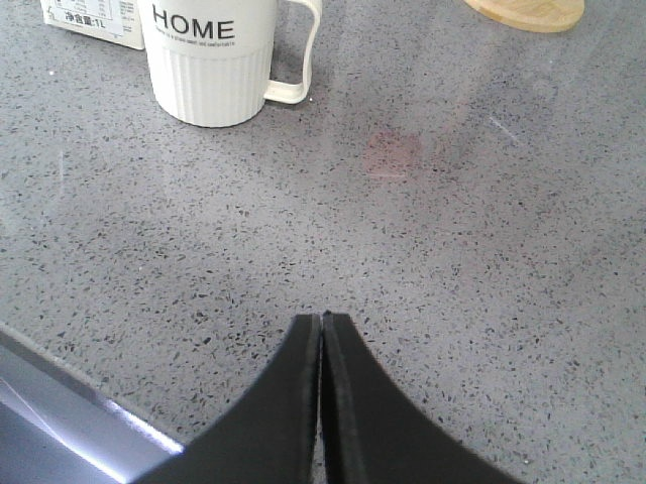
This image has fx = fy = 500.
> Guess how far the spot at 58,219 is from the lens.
10.4in
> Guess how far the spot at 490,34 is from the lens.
17.9in
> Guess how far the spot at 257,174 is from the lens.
12.0in
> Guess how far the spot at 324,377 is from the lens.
3.5in
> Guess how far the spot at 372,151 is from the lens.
13.3in
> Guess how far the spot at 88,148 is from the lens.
11.6in
